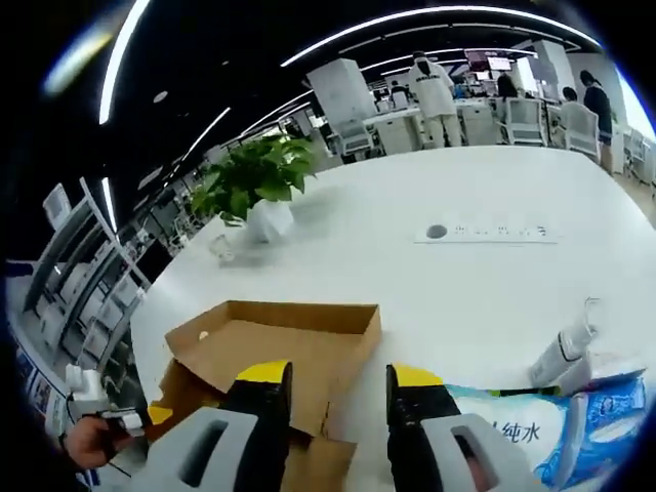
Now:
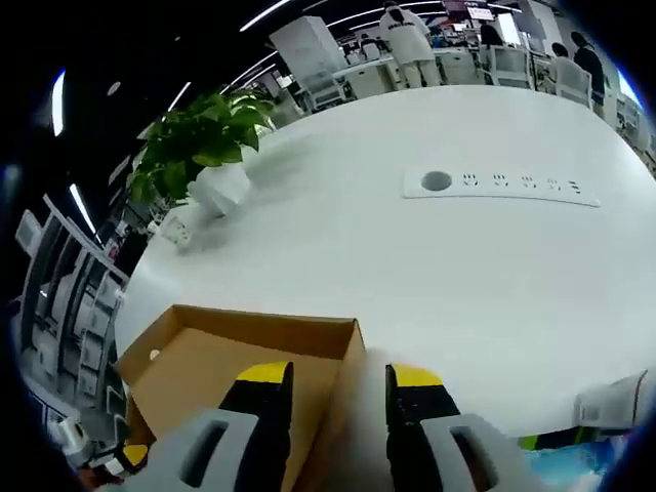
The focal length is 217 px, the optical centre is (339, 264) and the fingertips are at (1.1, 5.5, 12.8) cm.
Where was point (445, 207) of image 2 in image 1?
[443, 251]
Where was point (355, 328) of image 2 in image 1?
[377, 308]
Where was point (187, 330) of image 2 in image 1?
[232, 321]
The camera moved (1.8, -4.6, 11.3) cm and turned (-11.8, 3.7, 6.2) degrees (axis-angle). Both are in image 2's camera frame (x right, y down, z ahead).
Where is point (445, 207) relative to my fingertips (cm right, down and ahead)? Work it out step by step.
Same point in image 1: (443, 251)
Lens distortion: too large to triangulate
Depth by eye: about 21.9 cm
Right of the camera: about 12.0 cm
Down from the camera: about -6.4 cm
From the fingertips = (right, down, depth) - fingertips = (12.0, -6.4, 21.9) - (1.1, 5.5, 12.8) = (10.9, -11.9, 9.1) cm
Between the fingers? no
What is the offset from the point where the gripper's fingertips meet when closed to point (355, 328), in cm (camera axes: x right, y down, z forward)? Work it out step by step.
Same point in image 1: (377, 308)
Lens distortion: small
With the camera's turn undone = (377, 308) rotated by (11.8, -3.7, -6.2) degrees = (364, 259)
Disparity in y = 259 - 328 = -69 px
Pixels from centre = 259 - 264 = -5 px
Depth = (focal length * move down - pixels from centre * move ahead) / disparity = (217 * (-4.6) - (-5) * 11.3) / (-69) = (-998.2 - (-56.5)) / (-69) = -941.7 / (-69) = 13.6 cm
Right of the camera: about 1.0 cm
Down from the camera: about 4.2 cm
From the fingertips = (right, down, depth) - fingertips = (1.0, 4.2, 13.6) - (1.1, 5.5, 12.8) = (-0.1, -1.3, 0.8) cm
Between the fingers? maybe
